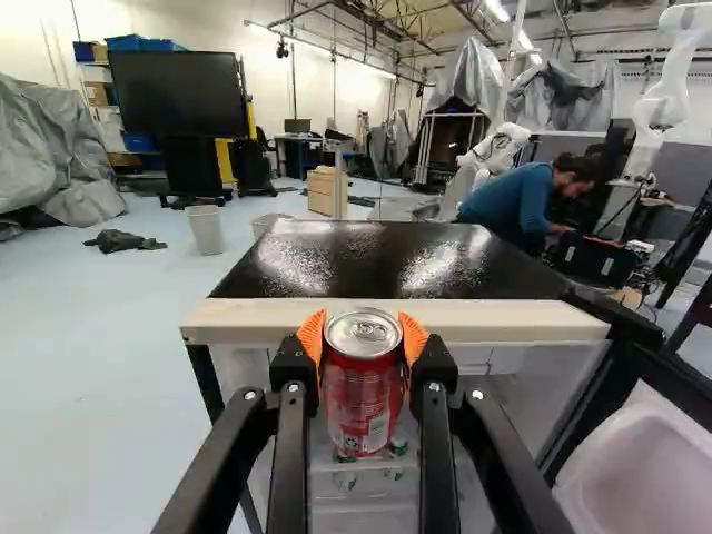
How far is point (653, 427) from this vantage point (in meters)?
0.235

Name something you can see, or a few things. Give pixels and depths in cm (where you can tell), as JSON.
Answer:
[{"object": "red metal can", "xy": [365, 404], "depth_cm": 17.3}, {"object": "open black-topped fridge", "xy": [406, 320]}]

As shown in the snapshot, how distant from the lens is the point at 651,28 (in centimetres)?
504.4

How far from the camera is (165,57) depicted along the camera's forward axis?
2.936 m

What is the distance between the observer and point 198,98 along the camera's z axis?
10.352 feet

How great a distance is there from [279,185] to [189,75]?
3.062 metres

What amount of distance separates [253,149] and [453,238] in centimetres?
491.7

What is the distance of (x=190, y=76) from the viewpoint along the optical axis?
9.982 ft

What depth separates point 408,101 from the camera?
28.356 ft

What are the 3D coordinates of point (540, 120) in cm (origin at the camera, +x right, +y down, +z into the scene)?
(200.7, -182.5, 305.5)

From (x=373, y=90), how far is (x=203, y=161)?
6825 millimetres

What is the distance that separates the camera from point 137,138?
13.699 feet

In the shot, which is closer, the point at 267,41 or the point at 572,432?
the point at 572,432

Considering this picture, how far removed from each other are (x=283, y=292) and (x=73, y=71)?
20.663ft

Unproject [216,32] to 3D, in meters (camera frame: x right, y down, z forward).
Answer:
(-2.924, -4.771, 5.049)

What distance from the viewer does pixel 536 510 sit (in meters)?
0.079

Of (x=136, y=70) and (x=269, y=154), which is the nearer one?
(x=136, y=70)

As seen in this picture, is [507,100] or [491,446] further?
[507,100]
